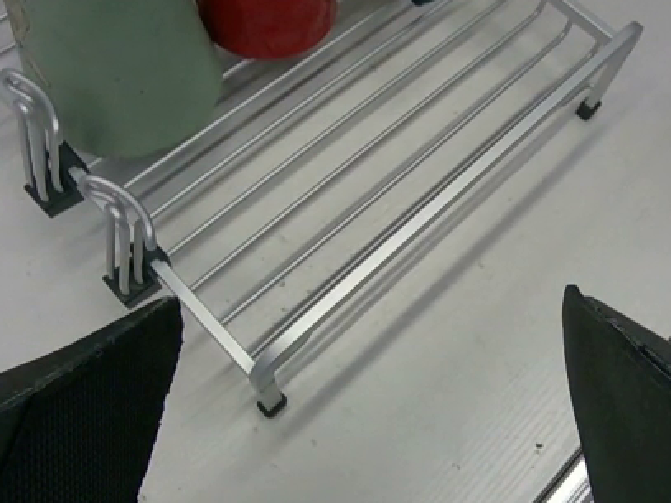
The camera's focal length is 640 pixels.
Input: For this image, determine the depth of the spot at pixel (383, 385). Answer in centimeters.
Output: 37.2
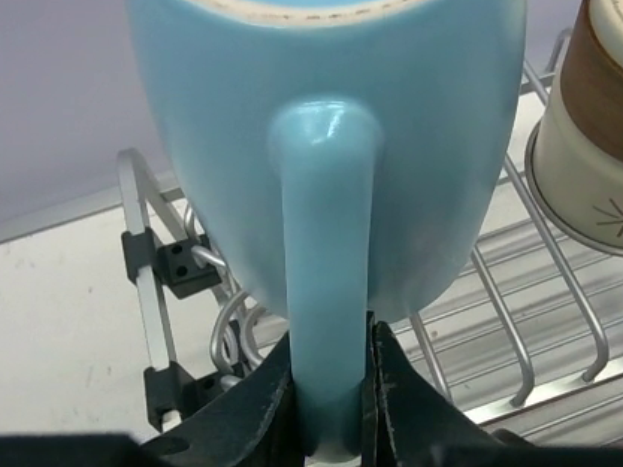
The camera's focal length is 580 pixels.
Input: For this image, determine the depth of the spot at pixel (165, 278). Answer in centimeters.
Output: 22.4
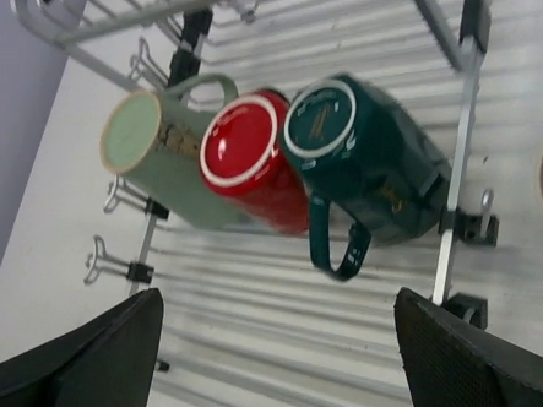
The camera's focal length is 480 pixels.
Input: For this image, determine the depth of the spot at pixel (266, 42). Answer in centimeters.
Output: 55.9
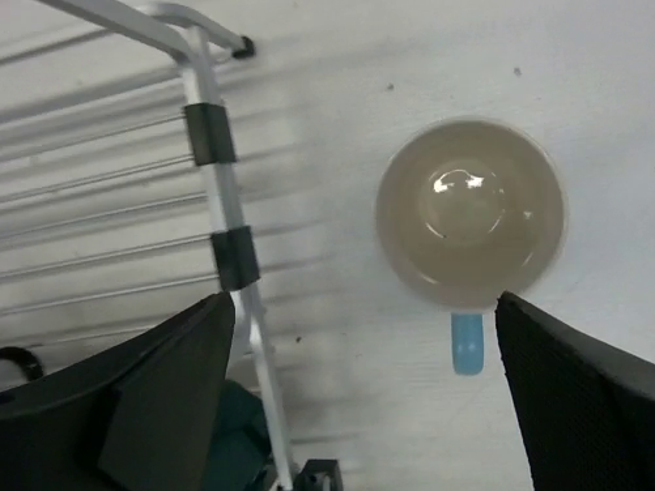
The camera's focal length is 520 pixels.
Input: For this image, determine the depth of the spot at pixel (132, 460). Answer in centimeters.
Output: 9.1
